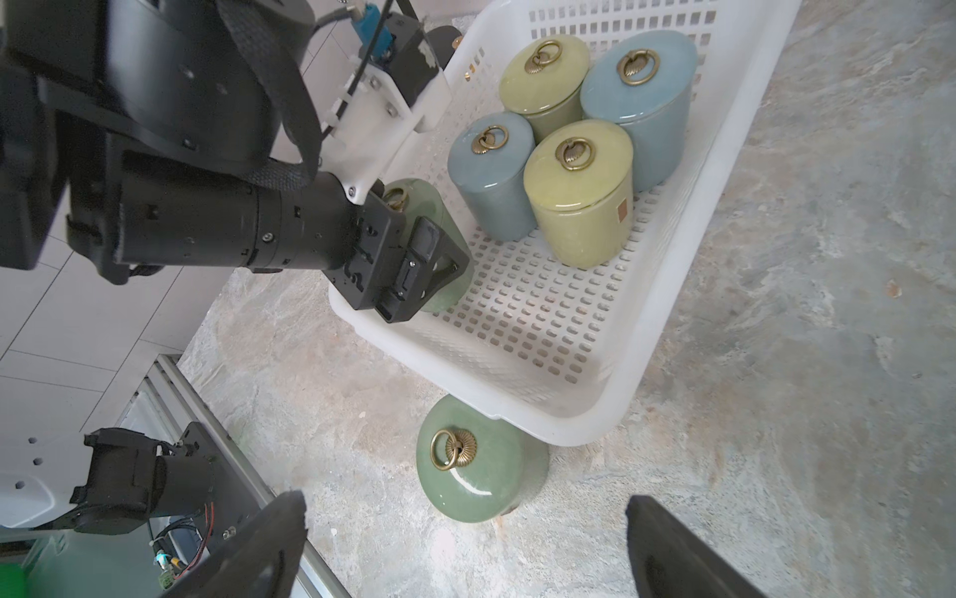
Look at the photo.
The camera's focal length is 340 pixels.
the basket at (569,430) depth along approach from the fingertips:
7.7 centimetres
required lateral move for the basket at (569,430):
right
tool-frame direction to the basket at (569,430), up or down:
down
